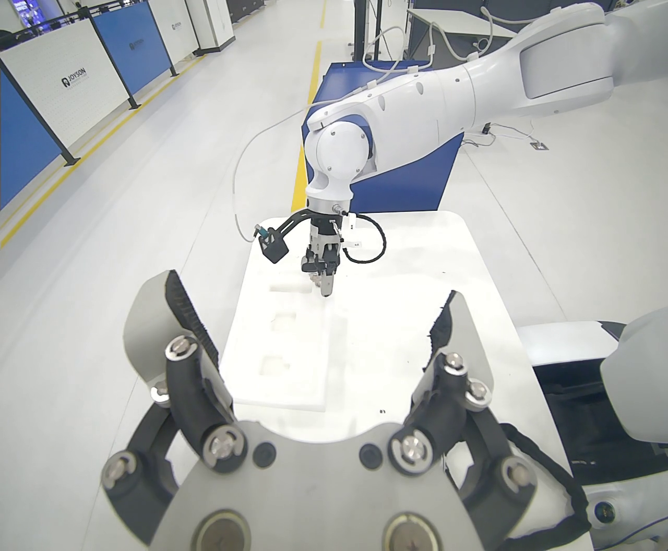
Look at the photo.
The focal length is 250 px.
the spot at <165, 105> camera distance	329 cm.
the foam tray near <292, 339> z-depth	49 cm.
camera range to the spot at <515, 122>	234 cm.
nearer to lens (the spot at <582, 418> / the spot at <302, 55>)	The spot at <582, 418>.
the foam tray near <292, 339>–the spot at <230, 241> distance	129 cm.
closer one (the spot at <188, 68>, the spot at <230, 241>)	The spot at <230, 241>.
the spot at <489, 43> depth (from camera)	157 cm.
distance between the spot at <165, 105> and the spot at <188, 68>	179 cm.
